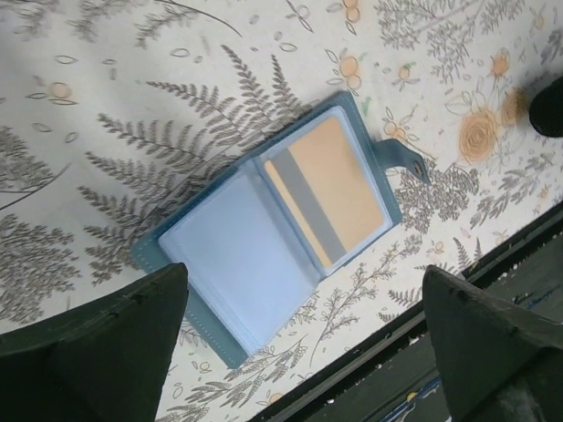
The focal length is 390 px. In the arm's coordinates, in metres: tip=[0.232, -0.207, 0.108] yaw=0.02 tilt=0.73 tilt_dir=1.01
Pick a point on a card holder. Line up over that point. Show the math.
Card holder: pixel (298, 207)
Spot straight below the gripper: (238, 220)
Offset right in the image ≈ 0.040 m
Offset up in the image ≈ 0.002 m
Image right, in the arm's axes = (cos(yaw), sin(yaw)) = (cos(0.02), sin(0.02)) = (1.000, 0.020)
Image up, in the arm's axes = (-sin(yaw), cos(yaw)) = (-0.020, 1.000)
Move = offset right × image right + offset up × image up = 0.040 × (1.000, 0.020) + 0.002 × (-0.020, 1.000) = (0.040, 0.003) m
New position = tip + move = (0.232, -0.207) + (0.040, 0.003) = (0.272, -0.204) m
Distance to move = √(0.040² + 0.003²) = 0.040 m
Lined up before moving (within 0.02 m)? 0.040 ≥ 0.02, so no
